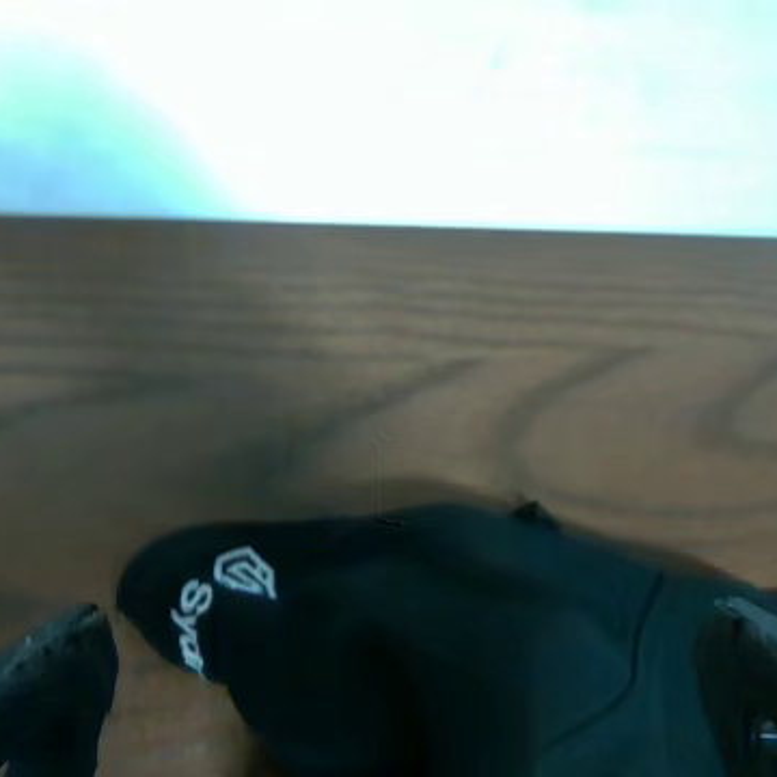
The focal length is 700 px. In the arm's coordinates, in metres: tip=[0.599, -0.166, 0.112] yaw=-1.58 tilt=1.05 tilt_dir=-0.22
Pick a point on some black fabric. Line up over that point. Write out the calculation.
Black fabric: pixel (458, 644)
Going straight down, the gripper lands at: (260, 720)
Gap right in the picture ≈ 0.048 m
Gap up in the picture ≈ 0.019 m
Picture right, in the arm's axes = (cos(yaw), sin(yaw)) = (cos(-1.58), sin(-1.58)) = (-0.009, -1.000)
Picture up, in the arm's axes = (-sin(yaw), cos(yaw)) = (1.000, -0.009)
Move = gap right * picture right + gap up * picture up = 0.048 * (-0.009, -1.000) + 0.019 * (1.000, -0.009) = (0.019, -0.048) m
Target = tip + move = (0.599, -0.166) + (0.019, -0.048) = (0.618, -0.214) m
Length of the move = sqrt(0.019^2 + (-0.048)^2) = 0.052 m
Lined up before the move (within 0.02 m)? 0.052 >= 0.02, so no
